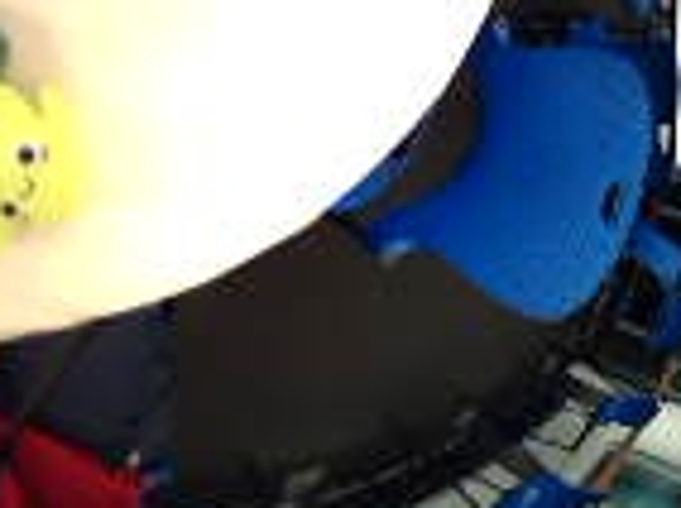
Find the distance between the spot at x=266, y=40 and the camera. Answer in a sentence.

Measured from the camera, the spot at x=266, y=40 is 19.7 cm away.

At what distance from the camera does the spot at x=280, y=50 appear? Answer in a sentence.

The spot at x=280, y=50 lies at roughly 20.5 cm from the camera.

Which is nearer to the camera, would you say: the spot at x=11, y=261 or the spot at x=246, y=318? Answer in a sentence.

Of the spot at x=11, y=261 and the spot at x=246, y=318, the shallower in depth is the spot at x=11, y=261.

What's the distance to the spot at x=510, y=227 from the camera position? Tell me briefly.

The spot at x=510, y=227 is at a depth of 51.9 cm.

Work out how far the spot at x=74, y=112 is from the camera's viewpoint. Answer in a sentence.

The camera sees the spot at x=74, y=112 at a depth of 16.1 cm.

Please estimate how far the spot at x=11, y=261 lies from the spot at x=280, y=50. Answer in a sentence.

Measured point to point, the spot at x=11, y=261 and the spot at x=280, y=50 are 22.8 cm apart.

